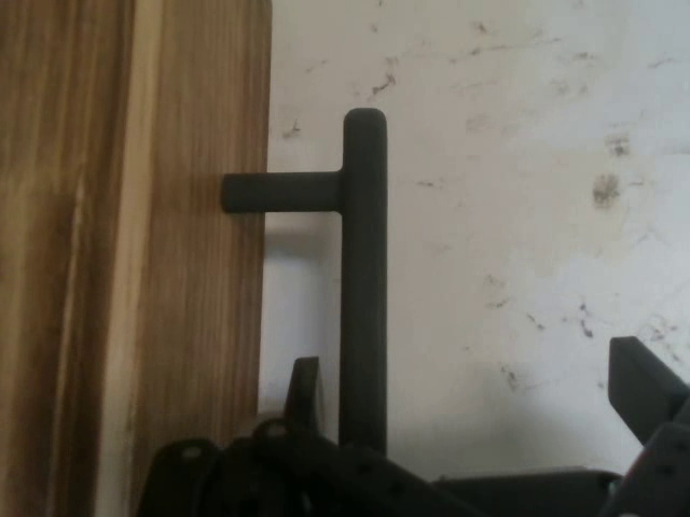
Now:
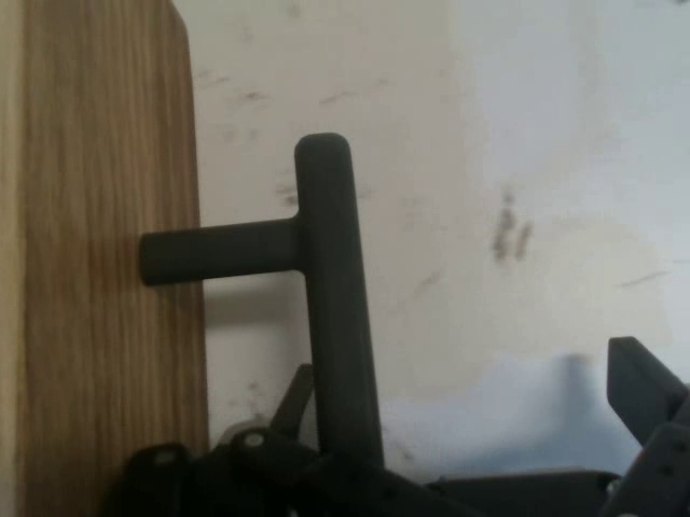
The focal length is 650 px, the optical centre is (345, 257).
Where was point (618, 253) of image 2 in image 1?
out of view
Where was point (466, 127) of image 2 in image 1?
out of view
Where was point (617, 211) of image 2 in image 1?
out of view
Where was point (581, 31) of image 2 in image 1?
out of view
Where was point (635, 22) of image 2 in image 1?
out of view
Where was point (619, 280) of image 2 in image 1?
out of view
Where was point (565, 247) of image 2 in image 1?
out of view
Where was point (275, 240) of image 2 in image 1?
moved
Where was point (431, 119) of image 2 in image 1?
out of view
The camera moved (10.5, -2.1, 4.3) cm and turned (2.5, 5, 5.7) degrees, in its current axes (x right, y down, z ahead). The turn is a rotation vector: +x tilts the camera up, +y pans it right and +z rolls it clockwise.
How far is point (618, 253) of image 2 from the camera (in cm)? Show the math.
Match in image 1: out of view, so can't triangulate
Depth by eye ≈ 22.2 cm
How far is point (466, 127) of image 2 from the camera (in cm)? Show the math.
Match in image 1: out of view, so can't triangulate
Depth by eye ≈ 23.6 cm
